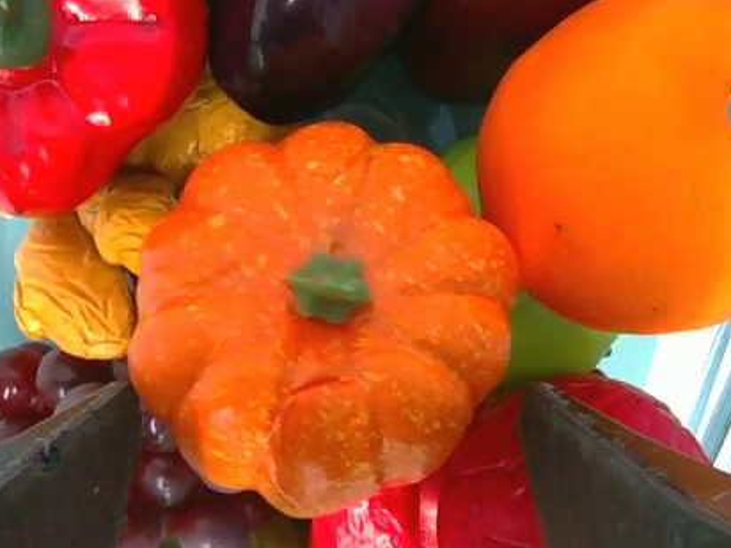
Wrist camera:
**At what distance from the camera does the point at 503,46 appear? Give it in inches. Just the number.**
7

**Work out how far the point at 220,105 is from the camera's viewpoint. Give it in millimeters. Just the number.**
181

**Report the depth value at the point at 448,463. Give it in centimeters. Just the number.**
17

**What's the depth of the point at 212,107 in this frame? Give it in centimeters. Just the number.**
18

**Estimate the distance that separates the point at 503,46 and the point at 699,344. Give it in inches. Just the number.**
7

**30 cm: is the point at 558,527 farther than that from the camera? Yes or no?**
No.

